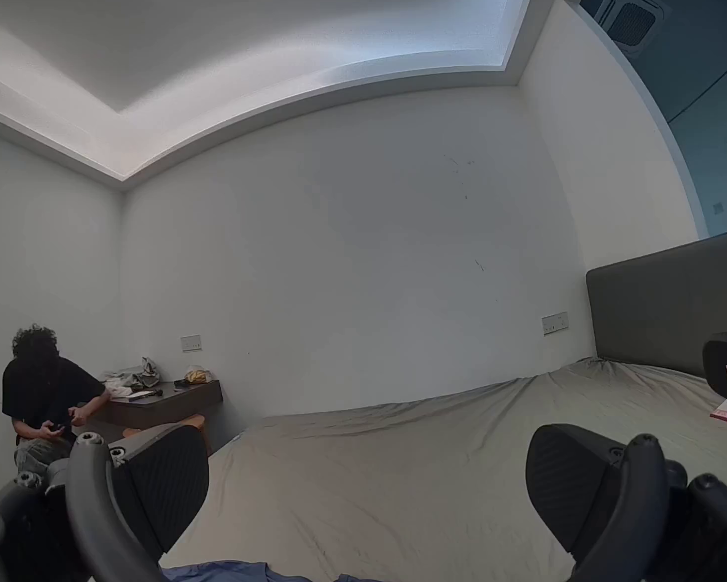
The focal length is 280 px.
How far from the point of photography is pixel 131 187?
1778 millimetres

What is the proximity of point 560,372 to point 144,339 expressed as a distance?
8.886ft

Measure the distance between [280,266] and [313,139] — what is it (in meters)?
0.83

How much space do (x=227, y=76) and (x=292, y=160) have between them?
2.875 ft

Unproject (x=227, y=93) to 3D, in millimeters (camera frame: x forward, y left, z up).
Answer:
(1619, 1029, 1476)

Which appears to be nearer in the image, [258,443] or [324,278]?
[258,443]

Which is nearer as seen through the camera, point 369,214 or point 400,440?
point 400,440

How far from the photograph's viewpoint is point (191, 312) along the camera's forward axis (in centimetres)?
162.2

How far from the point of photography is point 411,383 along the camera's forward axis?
1.42m

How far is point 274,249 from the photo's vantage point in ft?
5.16

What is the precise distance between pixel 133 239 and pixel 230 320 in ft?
3.98

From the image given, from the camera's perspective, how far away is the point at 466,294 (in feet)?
4.66

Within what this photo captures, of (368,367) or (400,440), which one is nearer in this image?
(400,440)

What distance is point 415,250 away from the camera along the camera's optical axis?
1472 millimetres

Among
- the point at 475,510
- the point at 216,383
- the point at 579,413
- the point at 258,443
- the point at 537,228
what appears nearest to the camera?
the point at 475,510

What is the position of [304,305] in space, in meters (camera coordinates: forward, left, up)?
(1.525, 0.323, -0.081)

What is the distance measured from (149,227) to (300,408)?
173.8 cm

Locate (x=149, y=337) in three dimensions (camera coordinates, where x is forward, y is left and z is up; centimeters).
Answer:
(166.5, 156.2, -34.0)

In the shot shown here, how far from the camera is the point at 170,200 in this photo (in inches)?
67.85

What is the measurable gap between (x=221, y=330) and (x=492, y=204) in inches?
69.15

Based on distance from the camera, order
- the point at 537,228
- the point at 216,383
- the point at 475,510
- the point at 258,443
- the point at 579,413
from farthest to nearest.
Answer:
the point at 216,383 → the point at 537,228 → the point at 258,443 → the point at 579,413 → the point at 475,510

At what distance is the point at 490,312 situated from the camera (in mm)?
1396

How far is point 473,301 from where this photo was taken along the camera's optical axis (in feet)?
4.64
